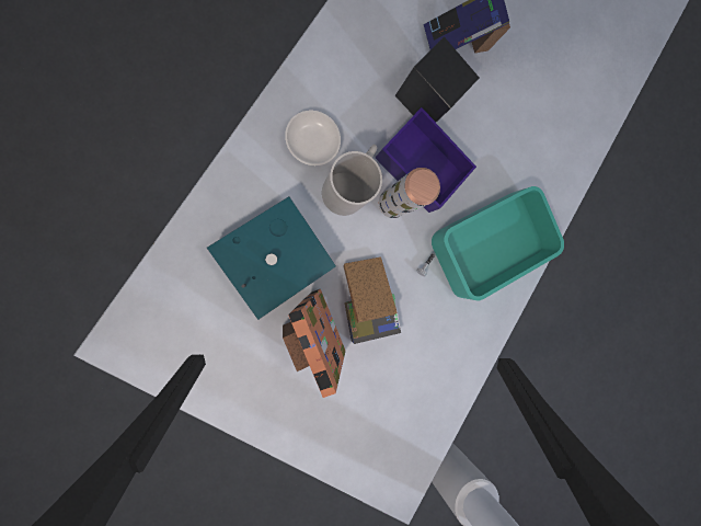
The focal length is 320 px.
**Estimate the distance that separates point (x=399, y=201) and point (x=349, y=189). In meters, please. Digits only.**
0.11

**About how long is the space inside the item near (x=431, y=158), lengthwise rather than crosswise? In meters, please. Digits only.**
0.13

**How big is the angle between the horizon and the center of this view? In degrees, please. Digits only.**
78

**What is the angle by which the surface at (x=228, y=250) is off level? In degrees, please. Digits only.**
0

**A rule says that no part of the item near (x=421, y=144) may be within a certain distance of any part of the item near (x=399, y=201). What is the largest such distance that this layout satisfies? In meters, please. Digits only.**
0.01

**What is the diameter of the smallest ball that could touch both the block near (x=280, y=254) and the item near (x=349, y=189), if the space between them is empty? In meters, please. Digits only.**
0.05

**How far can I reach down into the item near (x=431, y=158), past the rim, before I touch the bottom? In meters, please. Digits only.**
0.04

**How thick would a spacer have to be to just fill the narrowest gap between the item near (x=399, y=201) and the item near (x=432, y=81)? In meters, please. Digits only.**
0.13

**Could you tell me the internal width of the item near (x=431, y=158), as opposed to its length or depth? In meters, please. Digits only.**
0.09

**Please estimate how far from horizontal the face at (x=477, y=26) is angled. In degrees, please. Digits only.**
35

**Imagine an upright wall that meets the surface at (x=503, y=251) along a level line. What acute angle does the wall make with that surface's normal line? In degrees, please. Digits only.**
0

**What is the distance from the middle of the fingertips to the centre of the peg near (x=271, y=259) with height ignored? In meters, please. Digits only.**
0.05

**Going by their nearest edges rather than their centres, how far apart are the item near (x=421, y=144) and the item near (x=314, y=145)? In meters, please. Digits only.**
0.07

